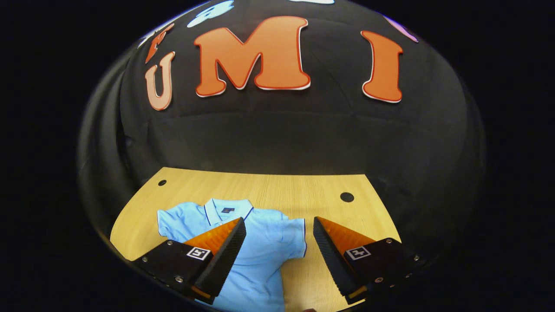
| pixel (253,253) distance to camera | 257 mm |
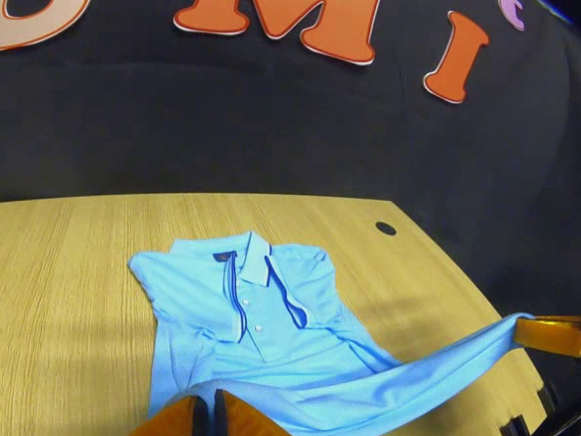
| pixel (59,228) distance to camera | 471 mm |
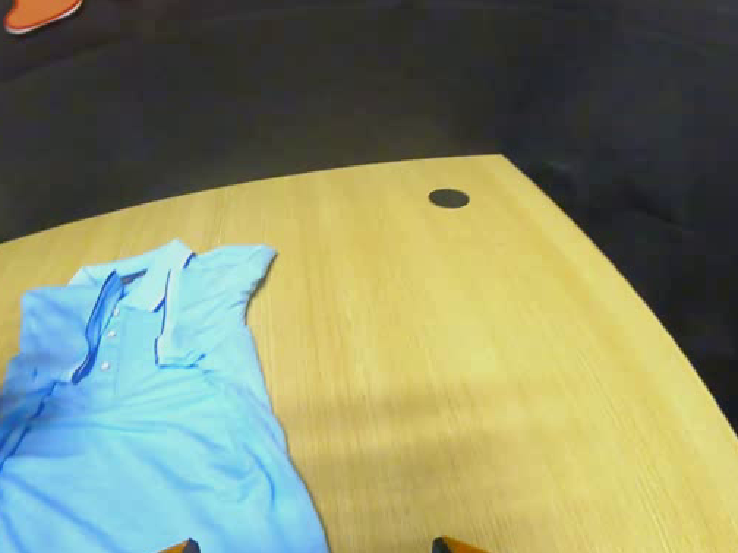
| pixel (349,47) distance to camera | 542 mm |
